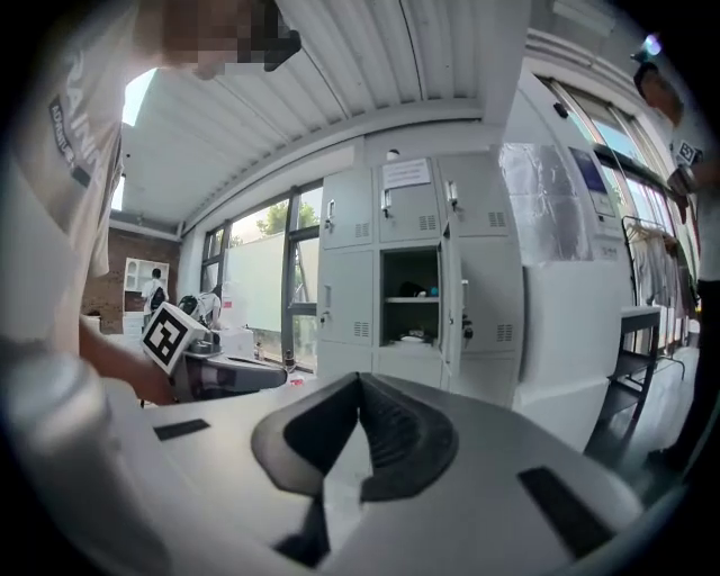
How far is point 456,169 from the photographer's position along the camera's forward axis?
629 mm

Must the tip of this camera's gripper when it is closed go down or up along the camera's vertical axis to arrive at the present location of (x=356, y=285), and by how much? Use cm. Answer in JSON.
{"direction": "up", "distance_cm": 6.5}

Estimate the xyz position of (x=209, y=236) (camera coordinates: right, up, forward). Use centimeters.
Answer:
(-317.0, 107.0, 277.4)

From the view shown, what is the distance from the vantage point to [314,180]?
1859 millimetres

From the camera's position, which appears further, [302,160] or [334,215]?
[302,160]

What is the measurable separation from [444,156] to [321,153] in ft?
4.657

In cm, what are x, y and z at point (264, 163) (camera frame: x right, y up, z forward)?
(-119.0, 153.5, 165.2)

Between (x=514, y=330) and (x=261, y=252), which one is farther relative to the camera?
(x=261, y=252)

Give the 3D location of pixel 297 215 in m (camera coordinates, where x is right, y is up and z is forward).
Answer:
(-0.788, 0.897, 1.932)

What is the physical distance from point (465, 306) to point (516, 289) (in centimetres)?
22.4

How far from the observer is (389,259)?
799mm

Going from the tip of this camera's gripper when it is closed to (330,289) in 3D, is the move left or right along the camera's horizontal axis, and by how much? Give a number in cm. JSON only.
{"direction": "left", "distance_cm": 14.1}

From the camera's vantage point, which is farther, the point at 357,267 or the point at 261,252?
the point at 261,252

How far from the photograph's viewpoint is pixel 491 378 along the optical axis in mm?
526

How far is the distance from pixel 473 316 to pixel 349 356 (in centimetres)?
54.5

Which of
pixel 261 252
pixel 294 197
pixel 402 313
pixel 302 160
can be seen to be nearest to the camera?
pixel 402 313

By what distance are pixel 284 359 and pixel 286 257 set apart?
1.152 meters

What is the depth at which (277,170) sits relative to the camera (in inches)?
67.18

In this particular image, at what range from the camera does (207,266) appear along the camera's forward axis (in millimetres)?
2667

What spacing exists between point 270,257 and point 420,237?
1.952 m

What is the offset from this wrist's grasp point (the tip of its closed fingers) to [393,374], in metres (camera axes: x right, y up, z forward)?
(0.142, -0.313, 0.560)

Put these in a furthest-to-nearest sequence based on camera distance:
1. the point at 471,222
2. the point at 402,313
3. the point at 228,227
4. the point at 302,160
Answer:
the point at 228,227
the point at 302,160
the point at 402,313
the point at 471,222

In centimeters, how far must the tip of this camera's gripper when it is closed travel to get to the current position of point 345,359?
69.6

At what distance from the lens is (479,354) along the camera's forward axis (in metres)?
0.551

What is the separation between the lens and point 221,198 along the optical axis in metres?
2.015

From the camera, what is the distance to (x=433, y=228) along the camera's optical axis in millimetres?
652

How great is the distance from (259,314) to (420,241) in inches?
84.16
